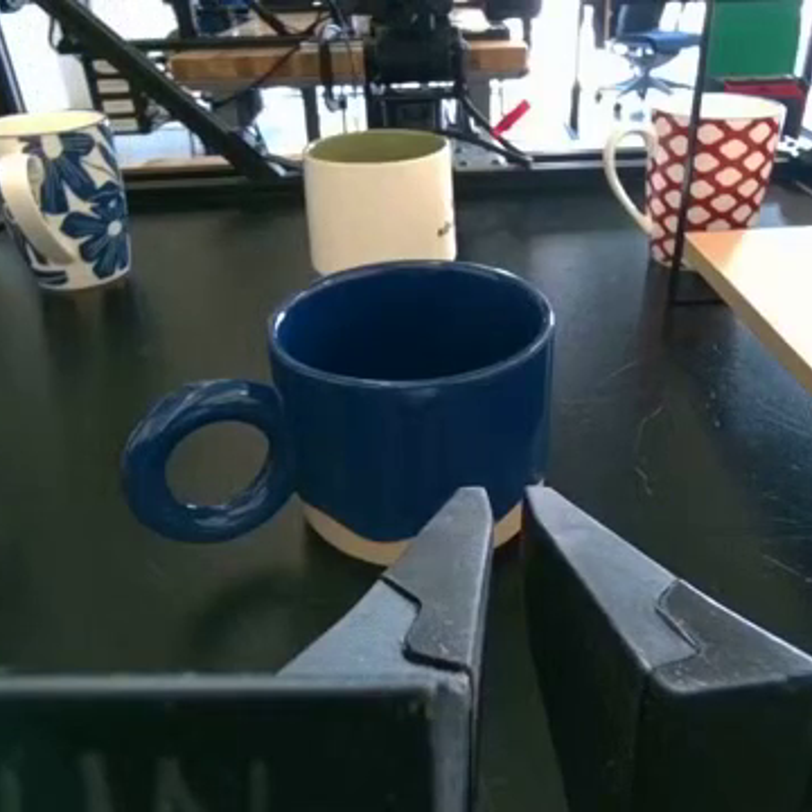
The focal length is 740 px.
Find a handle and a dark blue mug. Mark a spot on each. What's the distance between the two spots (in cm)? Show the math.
Handle: at (210, 402), depth ≈ 25.1 cm
Dark blue mug: at (400, 418), depth ≈ 24.3 cm
Offset across the image ≈ 6.5 cm
Depth offset = 25.1 - 24.3 = 0.8 cm
Straight-line distance = √(offset across the image² + depth offset²) = √(6.5² + 0.8²) = 6.5 cm
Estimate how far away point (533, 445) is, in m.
0.28
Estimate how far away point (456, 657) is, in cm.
6.2
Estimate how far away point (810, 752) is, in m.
0.04
